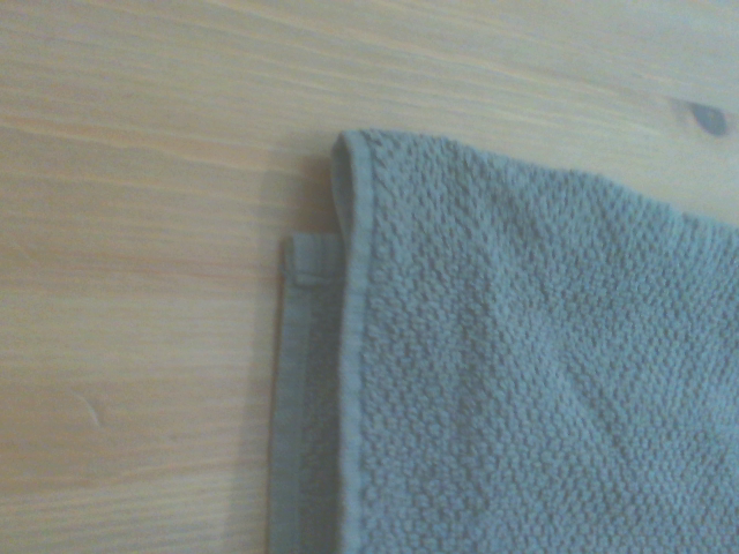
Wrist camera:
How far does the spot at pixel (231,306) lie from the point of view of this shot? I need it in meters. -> 0.203 meters
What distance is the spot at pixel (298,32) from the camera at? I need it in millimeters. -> 229 millimeters
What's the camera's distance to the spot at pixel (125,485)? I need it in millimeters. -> 182 millimeters
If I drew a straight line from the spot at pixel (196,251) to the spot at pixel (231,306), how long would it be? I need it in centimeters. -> 1.9 centimeters
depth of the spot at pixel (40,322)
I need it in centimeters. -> 17.9 centimeters
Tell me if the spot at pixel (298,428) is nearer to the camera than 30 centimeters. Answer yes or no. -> Yes
